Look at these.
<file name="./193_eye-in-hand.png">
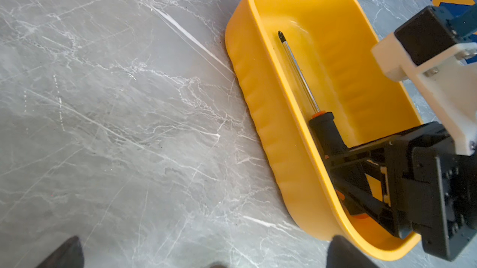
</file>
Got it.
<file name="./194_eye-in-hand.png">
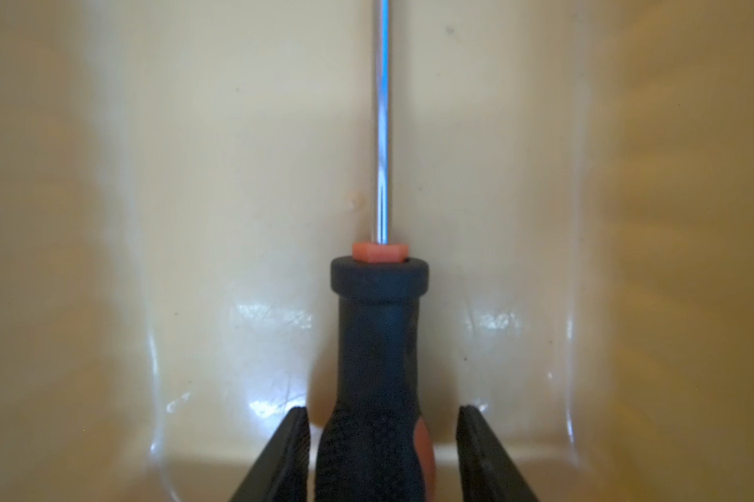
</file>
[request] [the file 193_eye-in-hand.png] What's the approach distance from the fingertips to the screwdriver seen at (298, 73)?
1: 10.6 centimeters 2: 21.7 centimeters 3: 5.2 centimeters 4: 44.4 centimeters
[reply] 2
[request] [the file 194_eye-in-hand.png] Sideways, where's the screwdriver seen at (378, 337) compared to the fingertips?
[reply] 0.2 centimeters left.
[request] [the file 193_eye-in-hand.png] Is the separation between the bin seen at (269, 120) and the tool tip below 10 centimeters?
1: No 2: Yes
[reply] 1
